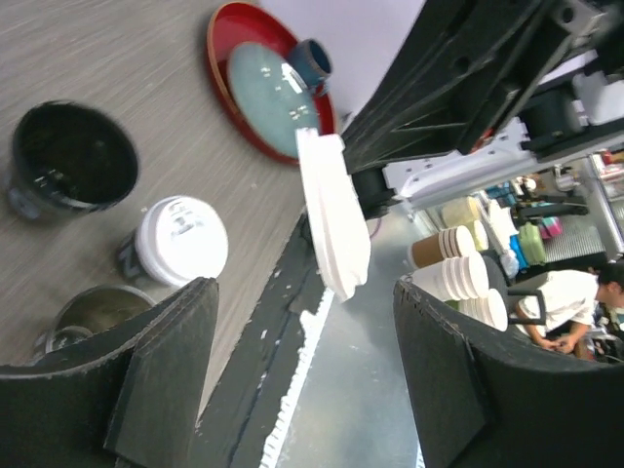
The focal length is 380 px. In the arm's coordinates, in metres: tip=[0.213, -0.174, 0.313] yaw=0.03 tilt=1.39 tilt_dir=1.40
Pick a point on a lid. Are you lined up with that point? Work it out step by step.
Lid: at (338, 229)
Going straight down, the gripper lands at: (57, 354)
Offset right in the picture ≈ 0.007 m
Offset up in the picture ≈ 0.022 m
Picture right, in the arm's axes = (cos(yaw), sin(yaw)) = (cos(0.03), sin(0.03)) = (1.000, 0.030)
Picture up, in the arm's axes = (-sin(yaw), cos(yaw)) = (-0.030, 1.000)
Move = offset right * picture right + offset up * picture up = 0.007 * (1.000, 0.030) + 0.022 * (-0.030, 1.000) = (0.006, 0.022) m
Target = tip + move = (0.213, -0.174) + (0.006, 0.022) = (0.219, -0.152) m
Length of the move = sqrt(0.006^2 + 0.022^2) = 0.023 m
Lined up (within 0.02 m)? 0.023 >= 0.02, so no
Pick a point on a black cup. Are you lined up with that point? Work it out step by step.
Black cup: at (74, 163)
Going straight down, the gripper lands at: (57, 354)
Offset right in the picture ≈ -0.037 m (measured parallel to the ground, though from here the point appears right of the landing spot)
Offset up in the picture ≈ 0.167 m
Picture right, in the arm's axes = (cos(yaw), sin(yaw)) = (cos(0.03), sin(0.03)) = (1.000, 0.030)
Picture up, in the arm's axes = (-sin(yaw), cos(yaw)) = (-0.030, 1.000)
Move = offset right * picture right + offset up * picture up = -0.037 * (1.000, 0.030) + 0.167 * (-0.030, 1.000) = (-0.042, 0.166) m
Target = tip + move = (0.213, -0.174) + (-0.042, 0.166) = (0.171, -0.008) m
Length of the move = sqrt((-0.042)^2 + 0.166^2) = 0.171 m
Lined up (within 0.02 m)? 0.171 >= 0.02, so no
